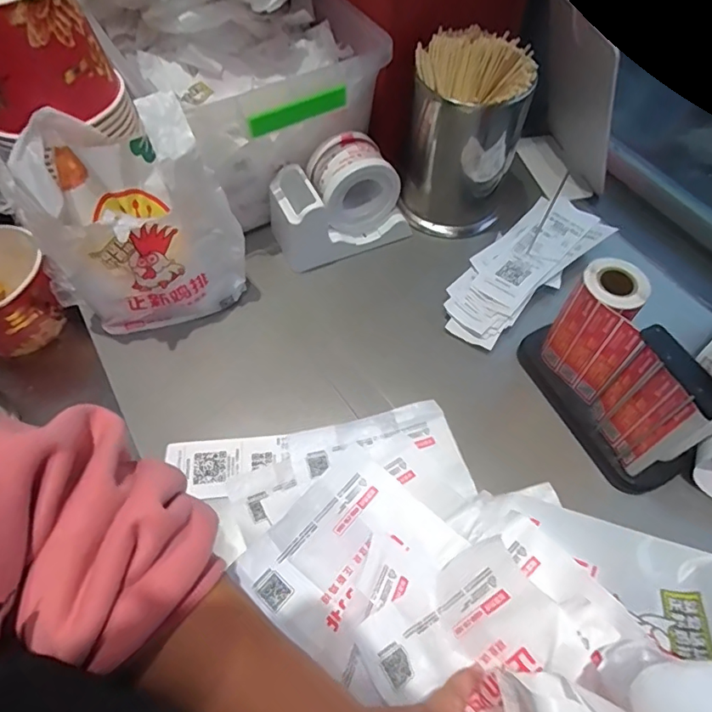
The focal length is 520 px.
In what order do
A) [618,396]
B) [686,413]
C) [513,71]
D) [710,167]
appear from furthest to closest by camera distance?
[710,167]
[513,71]
[618,396]
[686,413]

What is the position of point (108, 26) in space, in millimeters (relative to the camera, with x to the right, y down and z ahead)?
(-276, -367, 577)

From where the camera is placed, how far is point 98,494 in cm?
23.2

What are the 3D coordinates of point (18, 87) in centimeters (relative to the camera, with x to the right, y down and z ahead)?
(-27.2, -21.7, 41.7)

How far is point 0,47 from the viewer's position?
0.390 meters

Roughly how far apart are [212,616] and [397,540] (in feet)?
0.589

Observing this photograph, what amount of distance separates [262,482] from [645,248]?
0.544 metres

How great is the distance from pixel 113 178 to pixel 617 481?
0.523m

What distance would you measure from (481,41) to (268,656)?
1.932 feet

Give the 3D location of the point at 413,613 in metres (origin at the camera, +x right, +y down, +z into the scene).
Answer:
(0.039, 0.173, 0.349)

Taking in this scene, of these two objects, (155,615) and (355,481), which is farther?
(355,481)

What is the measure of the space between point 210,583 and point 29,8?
427mm

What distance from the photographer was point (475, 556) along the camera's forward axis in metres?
0.353

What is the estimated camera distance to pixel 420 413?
19.37 inches

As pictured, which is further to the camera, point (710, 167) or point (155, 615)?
point (710, 167)

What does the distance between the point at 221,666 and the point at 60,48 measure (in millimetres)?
462

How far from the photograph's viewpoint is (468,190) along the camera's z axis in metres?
0.589

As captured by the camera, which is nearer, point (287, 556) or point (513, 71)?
point (287, 556)

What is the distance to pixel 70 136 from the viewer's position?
44.9 centimetres

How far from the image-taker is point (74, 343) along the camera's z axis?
0.647 meters

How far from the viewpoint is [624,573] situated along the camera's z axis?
0.353 meters

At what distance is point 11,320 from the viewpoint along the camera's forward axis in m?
0.548

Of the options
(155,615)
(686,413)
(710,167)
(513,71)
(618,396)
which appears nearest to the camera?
(155,615)
